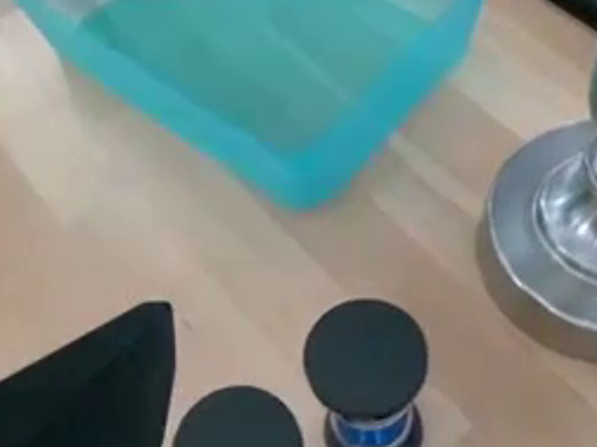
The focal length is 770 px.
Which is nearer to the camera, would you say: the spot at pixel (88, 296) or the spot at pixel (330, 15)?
Checking the spot at pixel (88, 296) against the spot at pixel (330, 15), the one with less depth is the spot at pixel (88, 296).

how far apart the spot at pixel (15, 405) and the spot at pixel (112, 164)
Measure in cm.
The spot at pixel (112, 164) lies at a distance from the spot at pixel (15, 405) of about 41.1 cm.

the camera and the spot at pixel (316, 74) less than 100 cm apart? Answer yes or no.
yes

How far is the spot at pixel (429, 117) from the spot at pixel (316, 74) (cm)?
Between the spot at pixel (429, 117) and the spot at pixel (316, 74), the distance is 8.0 cm.

